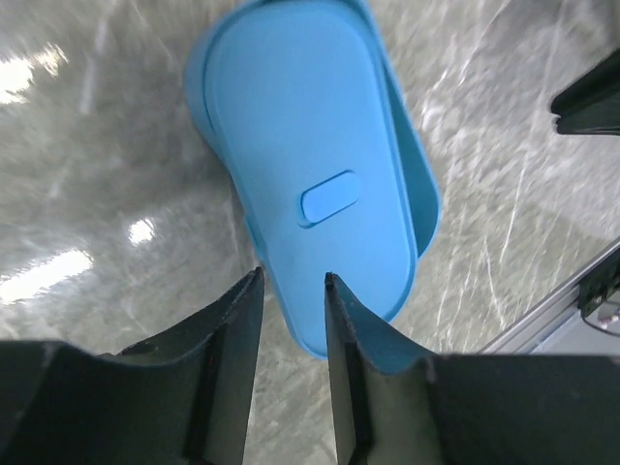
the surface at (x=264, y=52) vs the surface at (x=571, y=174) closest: surface at (x=264, y=52)
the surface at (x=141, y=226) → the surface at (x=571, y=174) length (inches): 17.4
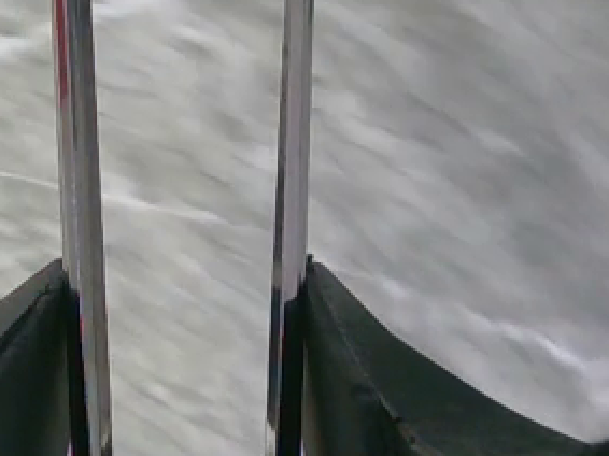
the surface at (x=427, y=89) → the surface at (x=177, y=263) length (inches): 4.3
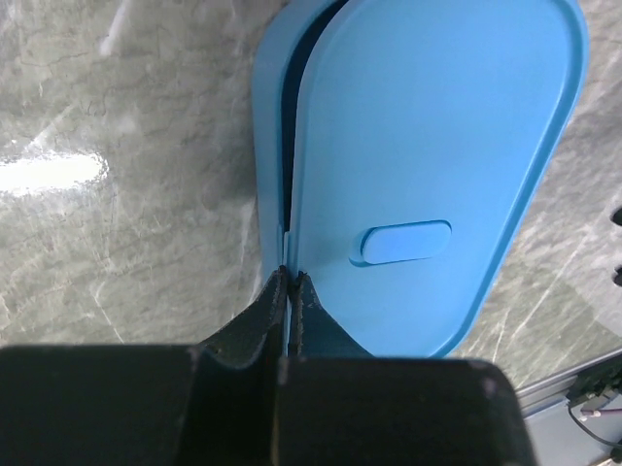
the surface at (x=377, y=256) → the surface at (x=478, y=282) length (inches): 2.6
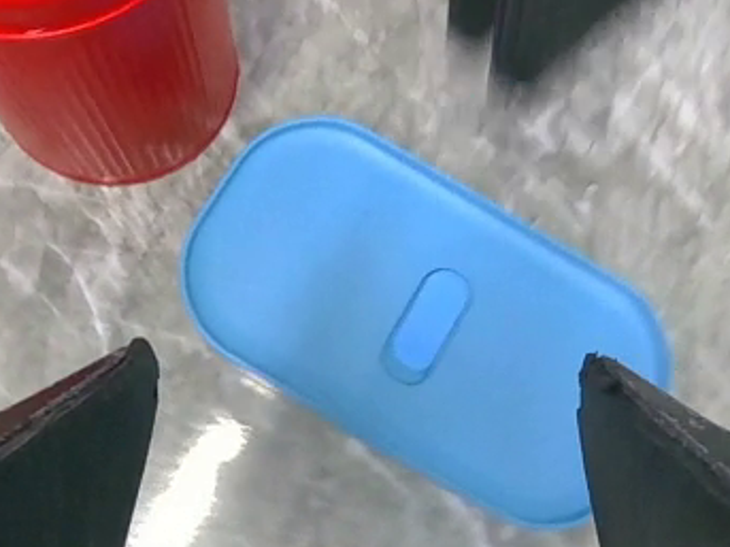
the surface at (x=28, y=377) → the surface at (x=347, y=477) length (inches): 5.4
